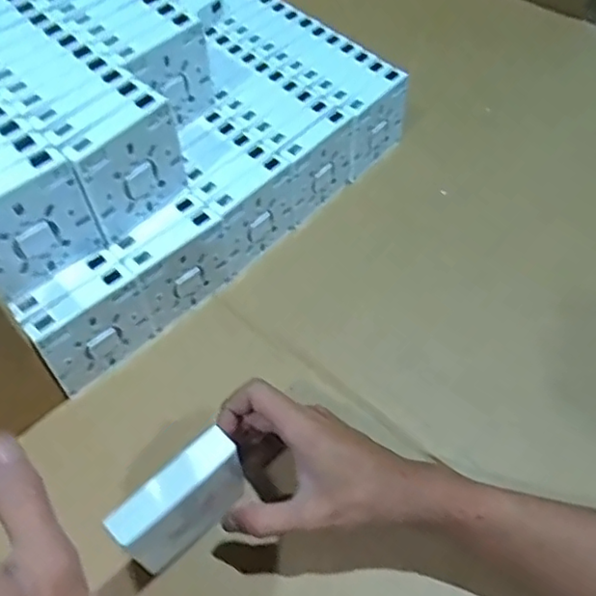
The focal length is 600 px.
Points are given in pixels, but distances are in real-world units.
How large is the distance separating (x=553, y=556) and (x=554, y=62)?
79.1 centimetres

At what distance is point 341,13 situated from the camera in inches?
40.59

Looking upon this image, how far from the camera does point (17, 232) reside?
410 mm

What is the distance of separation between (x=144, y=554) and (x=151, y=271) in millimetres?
204

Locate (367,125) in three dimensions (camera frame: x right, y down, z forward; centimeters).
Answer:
(6.9, -17.1, 59.5)

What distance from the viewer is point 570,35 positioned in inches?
32.38

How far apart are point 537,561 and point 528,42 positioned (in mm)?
785

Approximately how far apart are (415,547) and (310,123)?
1.212ft

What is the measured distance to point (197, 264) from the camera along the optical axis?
50.4cm

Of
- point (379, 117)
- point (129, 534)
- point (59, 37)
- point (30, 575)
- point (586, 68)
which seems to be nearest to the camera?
point (30, 575)

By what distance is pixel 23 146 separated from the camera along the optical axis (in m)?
0.408

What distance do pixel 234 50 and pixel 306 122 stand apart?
0.450 ft

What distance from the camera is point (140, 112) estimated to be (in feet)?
1.414

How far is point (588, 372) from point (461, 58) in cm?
67.6

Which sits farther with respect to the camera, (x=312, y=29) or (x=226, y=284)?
(x=312, y=29)

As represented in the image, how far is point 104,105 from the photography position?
43.6 cm

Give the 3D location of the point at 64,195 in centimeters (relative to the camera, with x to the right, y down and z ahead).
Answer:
(-16.3, -7.1, 41.7)

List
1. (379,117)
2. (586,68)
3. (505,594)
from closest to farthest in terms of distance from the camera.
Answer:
(505,594), (379,117), (586,68)

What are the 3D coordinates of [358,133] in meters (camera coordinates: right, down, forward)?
(0.059, -0.161, 0.587)

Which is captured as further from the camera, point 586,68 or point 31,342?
point 586,68

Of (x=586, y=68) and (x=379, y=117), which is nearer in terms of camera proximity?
(x=379, y=117)

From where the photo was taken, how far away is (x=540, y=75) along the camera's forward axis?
3.163 feet

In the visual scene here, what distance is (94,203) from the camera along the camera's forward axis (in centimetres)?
43.7
